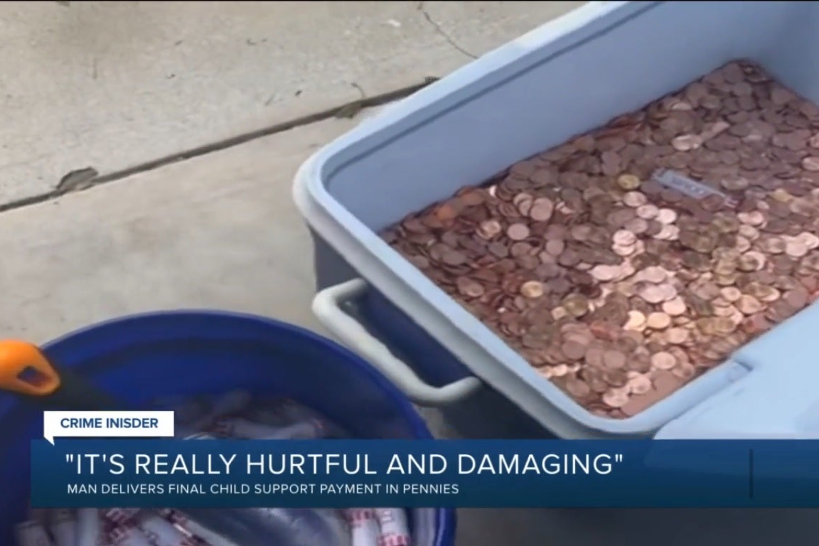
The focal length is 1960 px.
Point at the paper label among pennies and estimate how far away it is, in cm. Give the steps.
Pixel: (689, 187)
Edge pixels: (654, 174), (734, 202)
Apparent size = sqrt((734 - 654)^2 + (202 - 174)^2) = 85 px
Actual size: about 7.8 cm
Distance = focal length * actual size / apparent size = 1960 * 7.8 / 85 = 179.9 cm
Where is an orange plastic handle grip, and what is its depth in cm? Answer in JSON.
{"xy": [17, 368], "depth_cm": 120.6}
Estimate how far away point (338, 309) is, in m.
1.45
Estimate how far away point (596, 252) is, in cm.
171.3
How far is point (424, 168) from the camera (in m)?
1.66
